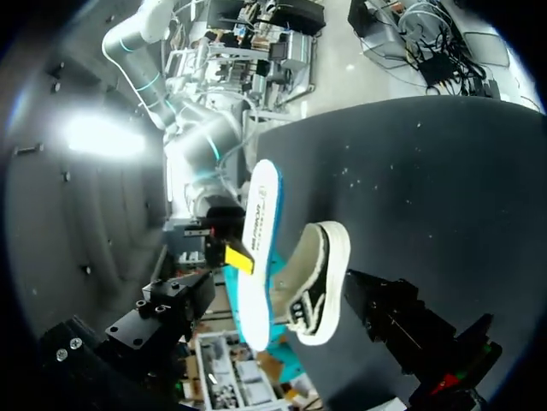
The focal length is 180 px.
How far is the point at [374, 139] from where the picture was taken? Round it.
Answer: 0.20 m
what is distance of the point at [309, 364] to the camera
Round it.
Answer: 0.36 m
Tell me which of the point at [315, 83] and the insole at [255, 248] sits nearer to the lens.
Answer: the insole at [255, 248]
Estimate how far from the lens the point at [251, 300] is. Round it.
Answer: 0.20 m
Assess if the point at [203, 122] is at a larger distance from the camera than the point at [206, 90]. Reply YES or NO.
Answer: NO
